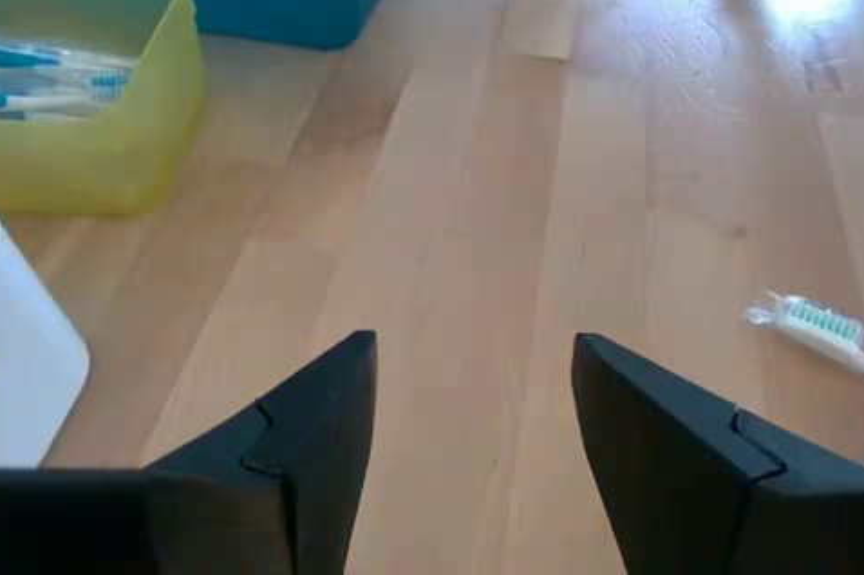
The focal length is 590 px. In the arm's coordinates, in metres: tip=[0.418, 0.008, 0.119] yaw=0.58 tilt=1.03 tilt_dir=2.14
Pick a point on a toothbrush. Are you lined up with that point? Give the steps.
Toothbrush: at (814, 324)
Where the gripper would land if it went straight down: (446, 530)
Gap right in the image ≈ 0.156 m
Gap up in the image ≈ 0.075 m
Image right, in the arm's axes = (cos(yaw), sin(yaw)) = (cos(0.58), sin(0.58)) = (0.836, 0.548)
Image up, in the arm's axes = (-sin(yaw), cos(yaw)) = (-0.548, 0.836)
Move = gap right × image right + gap up × image up = 0.156 × (0.836, 0.548) + 0.075 × (-0.548, 0.836) = (0.089, 0.148) m
Goal = tip + move = (0.418, 0.008) + (0.089, 0.148) = (0.507, 0.156) m
Length of the move = √(0.089² + 0.148²) = 0.173 m
Lined up (within 0.02 m)? 0.173 ≥ 0.02, so no
